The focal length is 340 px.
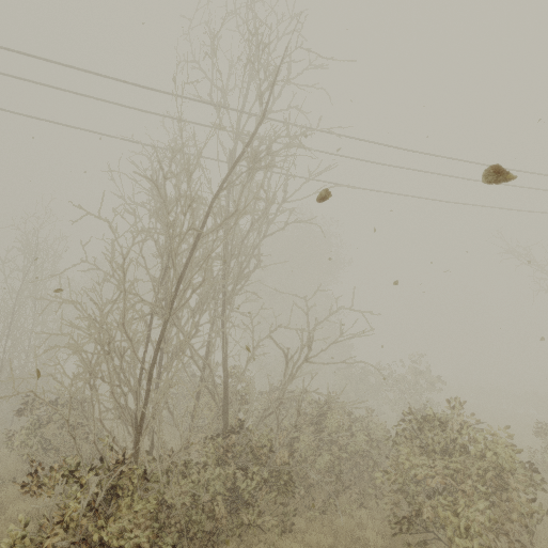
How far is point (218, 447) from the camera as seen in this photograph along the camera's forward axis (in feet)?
25.9

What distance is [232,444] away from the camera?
8.26 m

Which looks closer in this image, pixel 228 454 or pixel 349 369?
pixel 228 454

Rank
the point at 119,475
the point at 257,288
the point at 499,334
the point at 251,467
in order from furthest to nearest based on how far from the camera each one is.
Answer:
the point at 499,334, the point at 257,288, the point at 251,467, the point at 119,475

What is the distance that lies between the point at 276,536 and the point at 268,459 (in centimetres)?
145

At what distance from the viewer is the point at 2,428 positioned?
14.5m

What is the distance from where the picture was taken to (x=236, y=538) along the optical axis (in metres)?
7.28

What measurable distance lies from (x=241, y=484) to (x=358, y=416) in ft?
19.6

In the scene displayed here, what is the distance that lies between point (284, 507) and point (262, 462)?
111cm

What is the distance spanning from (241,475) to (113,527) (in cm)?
374

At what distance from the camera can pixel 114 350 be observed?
6.38 metres

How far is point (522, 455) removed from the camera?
14171 millimetres

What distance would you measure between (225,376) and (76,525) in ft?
13.9

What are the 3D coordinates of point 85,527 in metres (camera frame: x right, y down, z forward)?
(-2.59, 3.49, 4.49)

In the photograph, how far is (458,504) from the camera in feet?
20.8

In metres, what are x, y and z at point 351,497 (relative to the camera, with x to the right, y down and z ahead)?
(2.09, 6.11, 9.38)

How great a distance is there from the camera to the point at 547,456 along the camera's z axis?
35.5 ft

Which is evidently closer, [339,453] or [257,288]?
[339,453]

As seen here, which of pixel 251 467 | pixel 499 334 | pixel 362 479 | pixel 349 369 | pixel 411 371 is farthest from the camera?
pixel 499 334

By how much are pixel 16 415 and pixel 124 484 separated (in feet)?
21.9

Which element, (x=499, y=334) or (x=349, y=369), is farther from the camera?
(x=499, y=334)

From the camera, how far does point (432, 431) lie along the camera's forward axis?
7.50m
